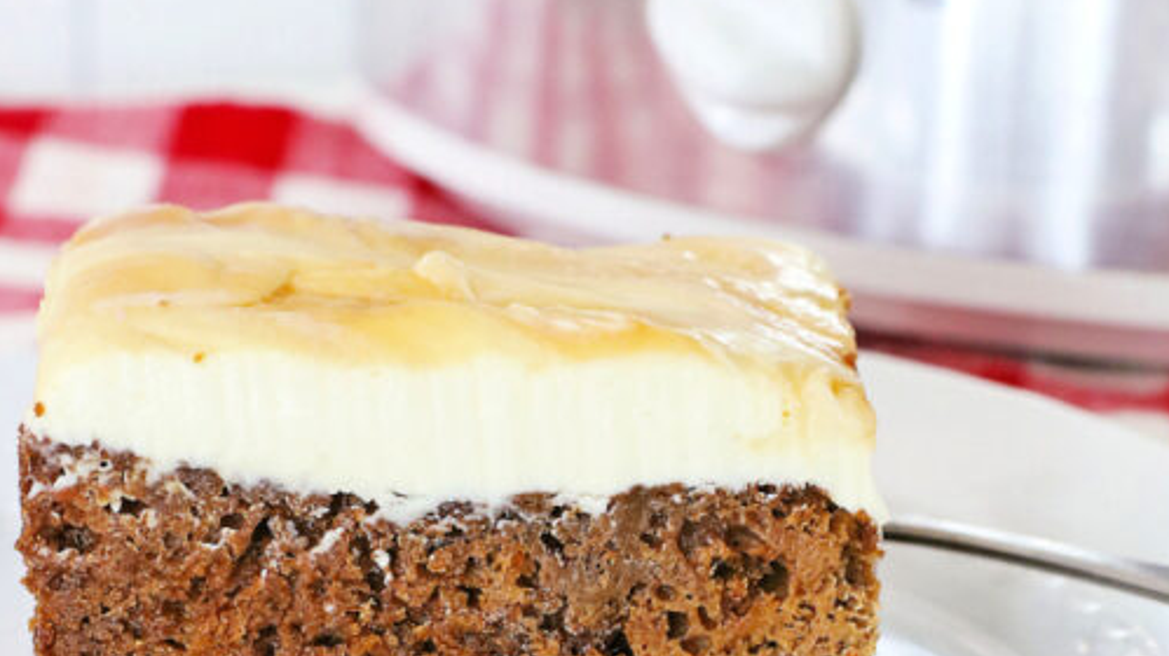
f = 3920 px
**Determine the length of the cream cheese frosting layer.
(A) 151 millimetres (B) 285 millimetres (C) 43 millimetres (D) 80 millimetres**
(D) 80 millimetres

**Kindly provide the distance between the cream cheese frosting layer near column 450, row 357 and the slice of carrot cake near column 455, row 528.
(A) 29 millimetres (B) 18 millimetres**
(B) 18 millimetres

